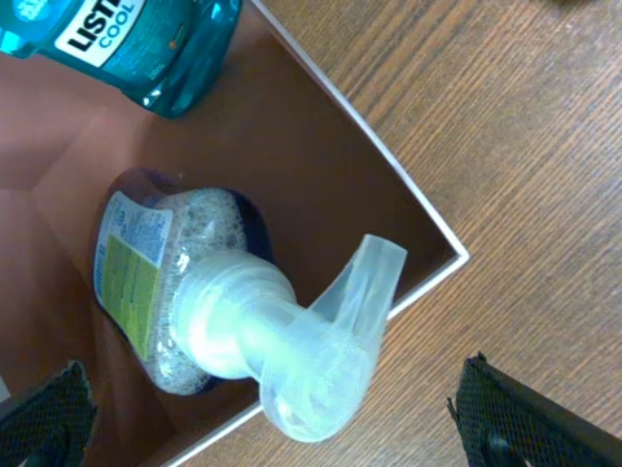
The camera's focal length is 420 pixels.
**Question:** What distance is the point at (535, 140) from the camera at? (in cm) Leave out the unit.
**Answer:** 19.6

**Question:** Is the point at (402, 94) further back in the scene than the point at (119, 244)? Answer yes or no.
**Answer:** yes

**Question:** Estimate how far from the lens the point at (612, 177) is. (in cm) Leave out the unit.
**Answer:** 18.9

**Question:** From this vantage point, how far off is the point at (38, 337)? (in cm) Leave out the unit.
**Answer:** 20.4

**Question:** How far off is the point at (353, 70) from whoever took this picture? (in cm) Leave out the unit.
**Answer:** 21.6

